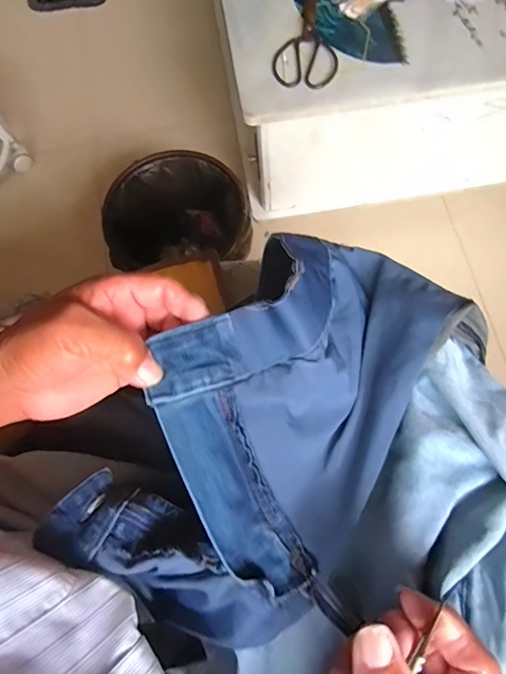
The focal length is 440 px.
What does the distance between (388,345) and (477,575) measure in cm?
17.6

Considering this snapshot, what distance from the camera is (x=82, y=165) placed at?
114.4cm

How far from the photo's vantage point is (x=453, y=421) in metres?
0.325

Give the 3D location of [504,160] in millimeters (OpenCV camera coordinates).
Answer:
(524, -367, 870)

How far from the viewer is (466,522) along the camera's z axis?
30.8 cm

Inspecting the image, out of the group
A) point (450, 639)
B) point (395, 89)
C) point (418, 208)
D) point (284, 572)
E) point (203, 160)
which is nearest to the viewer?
point (450, 639)

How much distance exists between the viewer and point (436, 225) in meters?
1.028

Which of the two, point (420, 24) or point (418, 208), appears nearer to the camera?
point (420, 24)

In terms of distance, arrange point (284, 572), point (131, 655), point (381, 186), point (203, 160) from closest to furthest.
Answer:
1. point (131, 655)
2. point (284, 572)
3. point (203, 160)
4. point (381, 186)

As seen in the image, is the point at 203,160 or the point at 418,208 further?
the point at 418,208

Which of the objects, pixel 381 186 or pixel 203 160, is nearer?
pixel 203 160

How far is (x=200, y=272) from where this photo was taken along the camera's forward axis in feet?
1.780

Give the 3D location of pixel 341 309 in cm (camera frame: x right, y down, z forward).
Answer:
(7.2, -2.2, 35.5)

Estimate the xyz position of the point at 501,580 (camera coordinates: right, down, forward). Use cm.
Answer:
(17.8, 17.4, 31.9)

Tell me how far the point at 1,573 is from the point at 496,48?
88.6 cm

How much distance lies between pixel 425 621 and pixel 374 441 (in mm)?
112

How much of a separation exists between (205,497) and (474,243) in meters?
0.981

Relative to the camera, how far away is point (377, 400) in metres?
0.339

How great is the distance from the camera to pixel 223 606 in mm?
315

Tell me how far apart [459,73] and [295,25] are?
0.271 metres

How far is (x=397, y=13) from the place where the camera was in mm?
682

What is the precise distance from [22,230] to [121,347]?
1.059m

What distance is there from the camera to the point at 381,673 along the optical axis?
233 mm
